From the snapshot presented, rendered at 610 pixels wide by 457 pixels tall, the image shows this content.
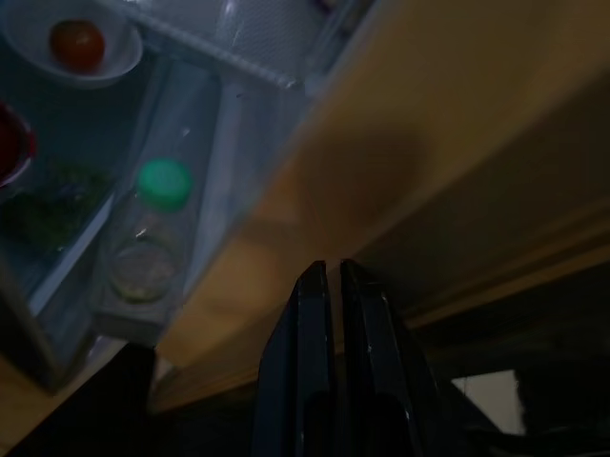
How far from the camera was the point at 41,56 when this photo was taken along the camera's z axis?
0.443m

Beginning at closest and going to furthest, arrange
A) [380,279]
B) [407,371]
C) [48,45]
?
[407,371] → [380,279] → [48,45]

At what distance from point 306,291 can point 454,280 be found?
1.30 inches

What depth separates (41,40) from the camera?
441mm

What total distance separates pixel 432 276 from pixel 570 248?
2.8 cm

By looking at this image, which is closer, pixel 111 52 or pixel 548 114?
pixel 548 114

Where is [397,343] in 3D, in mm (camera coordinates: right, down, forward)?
(17, 22, 75)

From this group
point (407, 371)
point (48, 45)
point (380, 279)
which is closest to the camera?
point (407, 371)

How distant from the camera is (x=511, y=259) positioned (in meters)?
0.076

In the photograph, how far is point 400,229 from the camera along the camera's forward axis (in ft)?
0.293

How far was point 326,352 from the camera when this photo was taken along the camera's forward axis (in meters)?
0.073

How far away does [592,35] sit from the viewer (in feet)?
0.261

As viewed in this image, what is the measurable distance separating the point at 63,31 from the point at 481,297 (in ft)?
1.762

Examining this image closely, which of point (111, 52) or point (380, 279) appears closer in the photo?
point (380, 279)

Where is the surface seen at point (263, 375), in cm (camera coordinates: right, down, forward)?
(-0.8, 2.8, 7.2)

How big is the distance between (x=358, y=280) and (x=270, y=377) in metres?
0.029

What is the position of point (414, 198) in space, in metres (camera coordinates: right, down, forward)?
(0.024, -0.006, 0.087)

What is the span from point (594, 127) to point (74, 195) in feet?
1.579

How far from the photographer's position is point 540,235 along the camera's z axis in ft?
0.244

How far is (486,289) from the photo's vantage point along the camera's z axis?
0.083m

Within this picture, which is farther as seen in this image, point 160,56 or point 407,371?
point 160,56

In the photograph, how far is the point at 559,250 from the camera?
7.4 cm
